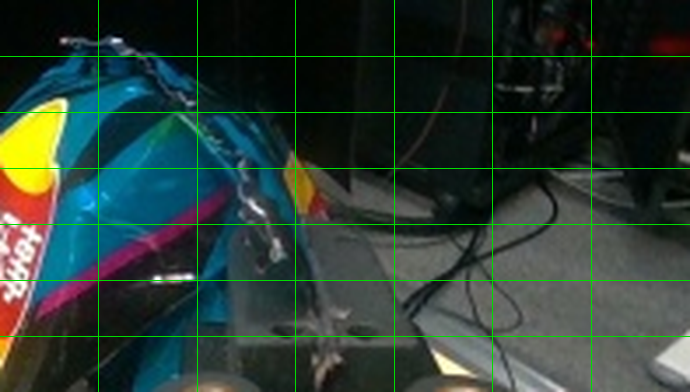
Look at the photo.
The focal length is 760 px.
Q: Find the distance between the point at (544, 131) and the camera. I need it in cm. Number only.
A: 197
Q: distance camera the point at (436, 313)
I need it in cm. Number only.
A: 150
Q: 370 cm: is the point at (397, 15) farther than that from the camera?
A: no
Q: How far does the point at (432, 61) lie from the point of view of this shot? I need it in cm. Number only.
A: 162
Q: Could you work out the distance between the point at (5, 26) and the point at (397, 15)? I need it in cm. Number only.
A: 76
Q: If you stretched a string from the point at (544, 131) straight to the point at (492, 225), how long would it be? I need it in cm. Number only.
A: 29
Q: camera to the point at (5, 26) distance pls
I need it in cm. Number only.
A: 131
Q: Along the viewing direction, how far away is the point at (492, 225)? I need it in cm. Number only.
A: 185
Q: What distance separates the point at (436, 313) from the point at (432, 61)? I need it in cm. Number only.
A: 51
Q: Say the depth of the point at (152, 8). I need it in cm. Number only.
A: 152
